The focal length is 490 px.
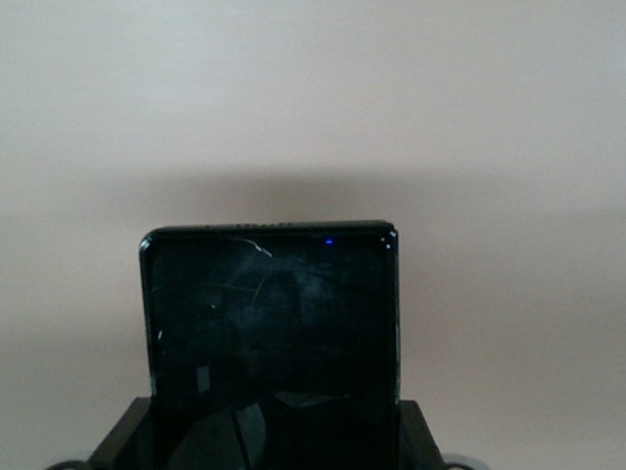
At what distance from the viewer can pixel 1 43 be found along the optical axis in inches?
9.72

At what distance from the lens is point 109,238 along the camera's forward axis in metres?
0.281

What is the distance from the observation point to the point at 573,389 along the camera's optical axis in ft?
1.148

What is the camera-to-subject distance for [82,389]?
30.3 centimetres

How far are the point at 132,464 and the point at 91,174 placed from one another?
18.4cm

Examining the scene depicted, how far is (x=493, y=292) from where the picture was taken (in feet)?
1.057

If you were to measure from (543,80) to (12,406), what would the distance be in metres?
0.379

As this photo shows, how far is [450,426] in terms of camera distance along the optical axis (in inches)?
13.62

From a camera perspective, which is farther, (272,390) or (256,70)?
(256,70)

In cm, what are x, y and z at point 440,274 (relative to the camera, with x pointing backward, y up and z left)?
(-31.4, -2.5, -8.1)

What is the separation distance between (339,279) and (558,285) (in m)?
0.252

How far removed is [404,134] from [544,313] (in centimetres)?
15.8

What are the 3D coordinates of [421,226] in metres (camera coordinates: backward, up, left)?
(-0.304, 0.005, -0.067)

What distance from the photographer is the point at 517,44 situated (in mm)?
282

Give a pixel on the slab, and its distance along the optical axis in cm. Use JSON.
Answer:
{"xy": [271, 342], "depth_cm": 13.4}

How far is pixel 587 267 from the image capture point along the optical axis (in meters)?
0.326

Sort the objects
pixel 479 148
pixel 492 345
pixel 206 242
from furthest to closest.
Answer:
1. pixel 492 345
2. pixel 479 148
3. pixel 206 242

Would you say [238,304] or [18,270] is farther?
[18,270]
